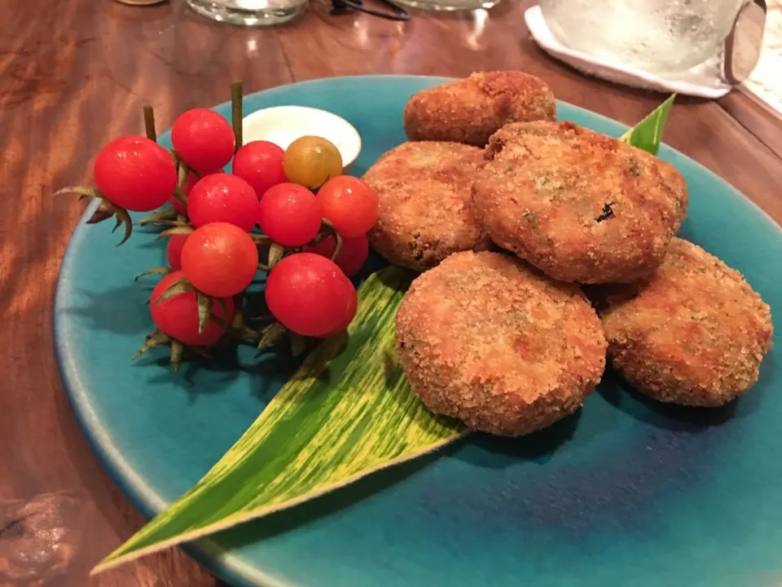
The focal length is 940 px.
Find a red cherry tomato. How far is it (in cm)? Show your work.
Position in the image: (309, 294)
Opposite edges: (269, 273), (352, 316)
Size in pixels = sqrt((352 - 269)^2 + (316 - 273)^2) = 93 px
Real size ≈ 2.6 cm
Depth = focal length * real size / size in pixels = 940 * 2.6 / 93 = 26.3 cm
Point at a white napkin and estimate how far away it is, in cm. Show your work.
Position in the image: (631, 74)
Opposite edges: (532, 37), (727, 92)
Size in pixels = sqrt((727 - 532)^2 + (92 - 37)^2) = 203 px
Real size ≈ 10.5 cm
Depth = focal length * real size / size in pixels = 940 * 10.5 / 203 = 48.6 cm
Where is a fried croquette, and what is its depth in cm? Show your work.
Position in the image: (498, 344)
Opposite edges: (399, 311), (599, 377)
Size in pixels = sqrt((599 - 399)^2 + (377 - 311)^2) = 211 px
Real size ≈ 6.1 cm
Depth = focal length * real size / size in pixels = 940 * 6.1 / 211 = 27.2 cm
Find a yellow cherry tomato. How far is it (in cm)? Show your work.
Position in the image: (312, 161)
Opposite edges: (283, 164), (341, 159)
Size in pixels = sqrt((341 - 283)^2 + (164 - 159)^2) = 58 px
Real size ≈ 1.8 cm
Depth = focal length * real size / size in pixels = 940 * 1.8 / 58 = 29.2 cm
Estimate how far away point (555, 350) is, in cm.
27.3
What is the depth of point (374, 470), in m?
0.256
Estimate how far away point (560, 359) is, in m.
0.271
